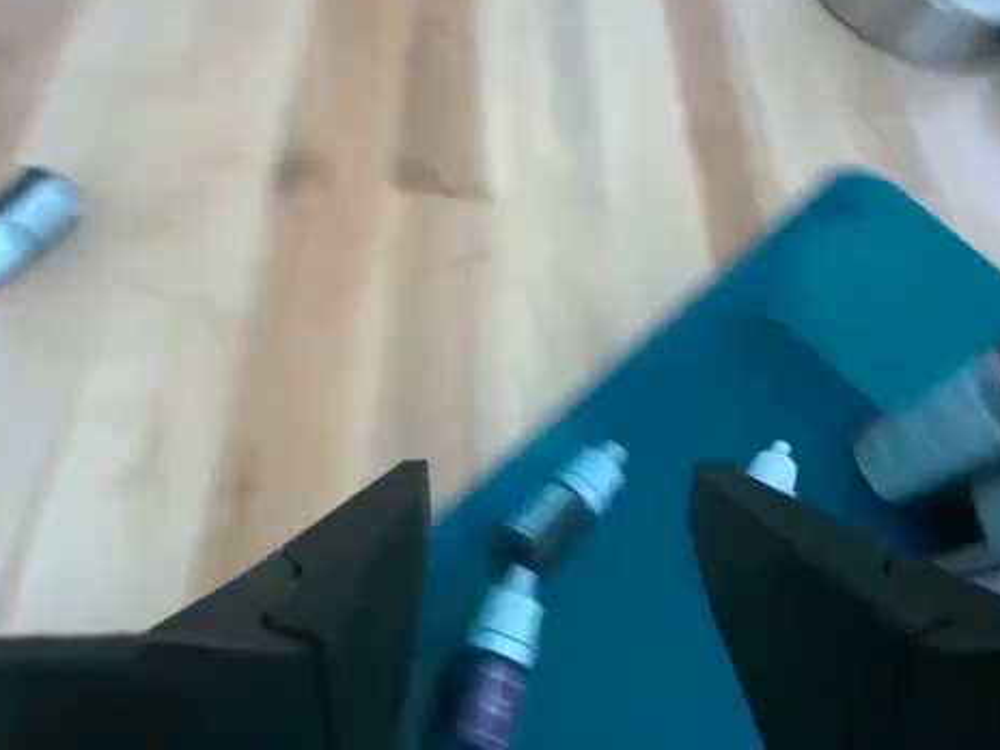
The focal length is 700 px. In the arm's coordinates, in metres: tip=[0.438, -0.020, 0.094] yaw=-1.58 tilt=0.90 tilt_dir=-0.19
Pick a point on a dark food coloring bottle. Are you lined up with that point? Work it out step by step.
Dark food coloring bottle: at (503, 639)
Where the gripper would land if it went straight down: (449, 606)
Error right in the image: about 0.013 m
Error up in the image: about -0.010 m
Image right, in the arm's axes = (cos(yaw), sin(yaw)) = (cos(-1.58), sin(-1.58)) = (-0.009, -1.000)
Image up, in the arm's axes = (-sin(yaw), cos(yaw)) = (1.000, -0.009)
Move = error right * image right + error up * image up = 0.013 * (-0.009, -1.000) + (-0.010) * (1.000, -0.009) = (-0.010, -0.013) m
Goal = tip + move = (0.438, -0.020) + (-0.010, -0.013) = (0.428, -0.033) m
Length of the move = sqrt((-0.010)^2 + (-0.013)^2) = 0.016 m
Lined up (within 0.02 m)? 0.016 < 0.02, so yes
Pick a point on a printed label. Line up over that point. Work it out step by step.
Printed label: at (973, 425)
Where the gripper would land if it went straight down: (449, 606)
Error right in the image: about 0.145 m
Error up in the image: about 0.048 m
Image right, in the arm's axes = (cos(yaw), sin(yaw)) = (cos(-1.58), sin(-1.58)) = (-0.009, -1.000)
Image up, in the arm's axes = (-sin(yaw), cos(yaw)) = (1.000, -0.009)
Move = error right * image right + error up * image up = 0.145 * (-0.009, -1.000) + 0.048 * (1.000, -0.009) = (0.047, -0.145) m
Goal = tip + move = (0.438, -0.020) + (0.047, -0.145) = (0.485, -0.165) m
Length of the move = sqrt(0.047^2 + (-0.145)^2) = 0.152 m
Already lined up (within 0.02 m)? 0.152 >= 0.02, so no
